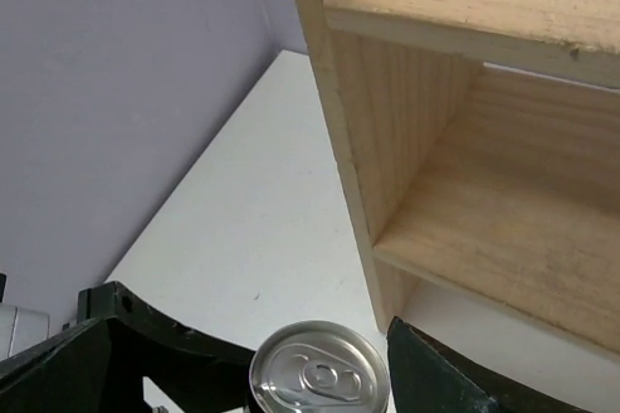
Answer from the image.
**Question:** distance left right from fingers to the silver lid seen at x=318, y=378? Reply in plain English.
**Answer:** The arm's lateral step to align the jaws with the silver lid seen at x=318, y=378 is 27 mm to the right.

**Question:** how far ahead along the gripper direction is the silver lid seen at x=318, y=378
Reply in plain English.
**Answer:** Along the gripper's pointing direction, the silver lid seen at x=318, y=378 lies ahead of the fingertips by 9 mm.

